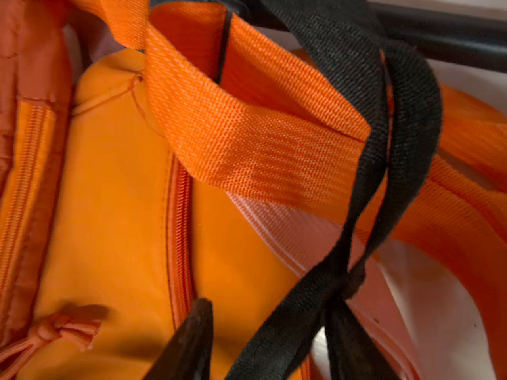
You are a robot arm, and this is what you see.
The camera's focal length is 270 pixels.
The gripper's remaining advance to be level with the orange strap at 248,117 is 3.3 centimetres.
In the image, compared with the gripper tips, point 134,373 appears lower.
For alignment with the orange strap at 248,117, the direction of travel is left.
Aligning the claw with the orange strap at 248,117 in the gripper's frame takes 1.3 centimetres to the left and 5.7 centimetres up.
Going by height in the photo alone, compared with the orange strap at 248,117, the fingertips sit lower.
